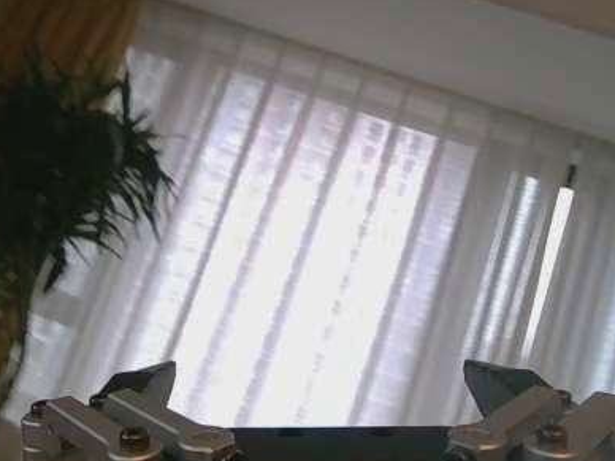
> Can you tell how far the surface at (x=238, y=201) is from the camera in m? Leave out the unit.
2.59
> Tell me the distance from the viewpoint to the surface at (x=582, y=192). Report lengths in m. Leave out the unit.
2.67
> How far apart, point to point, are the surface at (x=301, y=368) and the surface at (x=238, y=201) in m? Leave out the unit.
0.72
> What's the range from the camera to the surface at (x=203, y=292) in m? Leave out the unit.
2.52
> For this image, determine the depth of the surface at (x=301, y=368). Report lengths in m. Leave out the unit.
2.47
